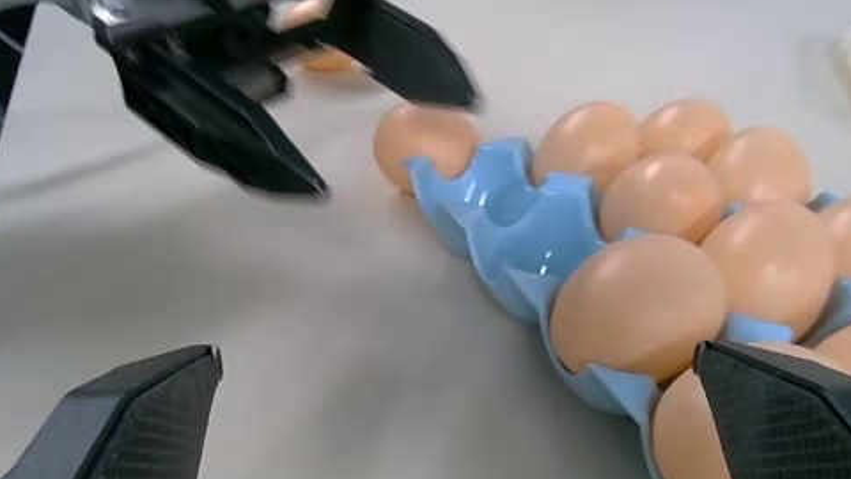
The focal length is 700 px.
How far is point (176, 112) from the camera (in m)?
0.216
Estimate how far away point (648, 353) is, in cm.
18.9
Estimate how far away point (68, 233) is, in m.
0.277
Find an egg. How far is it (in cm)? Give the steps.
Position in the image: (639, 304)
Opposite edges: (557, 297), (723, 314)
Size in the image = sqrt((723 - 557)**2 + (314 - 297)**2) = 167 px
Actual size ~ 4.5 cm
Depth = focal length * actual size / size in the image = 700 * 4.5 / 167 = 18.9 cm
